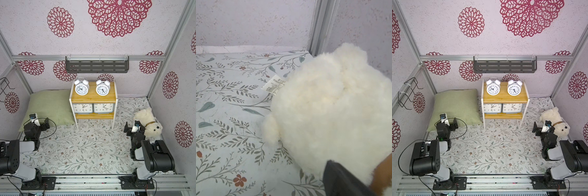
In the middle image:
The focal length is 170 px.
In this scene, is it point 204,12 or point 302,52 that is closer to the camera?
point 204,12

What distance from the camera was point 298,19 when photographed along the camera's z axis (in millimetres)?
517

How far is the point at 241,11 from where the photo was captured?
440 millimetres

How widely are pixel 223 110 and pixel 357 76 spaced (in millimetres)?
202

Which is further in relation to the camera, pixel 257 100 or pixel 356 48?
pixel 257 100

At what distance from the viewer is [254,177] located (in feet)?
0.717

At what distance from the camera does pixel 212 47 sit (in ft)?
1.513

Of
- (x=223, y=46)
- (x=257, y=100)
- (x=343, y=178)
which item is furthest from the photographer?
(x=223, y=46)

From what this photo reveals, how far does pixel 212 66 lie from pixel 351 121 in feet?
1.043

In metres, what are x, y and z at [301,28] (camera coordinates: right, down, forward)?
(0.019, -0.199, 0.537)

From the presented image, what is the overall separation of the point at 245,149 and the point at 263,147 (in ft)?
0.084

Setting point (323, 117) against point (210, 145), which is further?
point (210, 145)

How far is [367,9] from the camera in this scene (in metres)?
0.404

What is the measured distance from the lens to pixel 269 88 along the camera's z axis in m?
0.337

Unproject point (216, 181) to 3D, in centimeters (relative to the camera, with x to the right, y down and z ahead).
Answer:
(-9.2, 9.3, 20.1)

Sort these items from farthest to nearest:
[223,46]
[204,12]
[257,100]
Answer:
1. [223,46]
2. [204,12]
3. [257,100]

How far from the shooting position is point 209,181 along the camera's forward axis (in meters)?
0.199

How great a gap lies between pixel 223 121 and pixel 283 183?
12.1 cm

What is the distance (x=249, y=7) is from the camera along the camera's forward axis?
44.2cm

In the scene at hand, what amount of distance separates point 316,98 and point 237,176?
0.129 meters

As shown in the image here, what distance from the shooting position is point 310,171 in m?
0.218

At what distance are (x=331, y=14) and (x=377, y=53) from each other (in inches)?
6.70

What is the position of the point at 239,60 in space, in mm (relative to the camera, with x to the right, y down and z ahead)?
(-140, -90, 422)
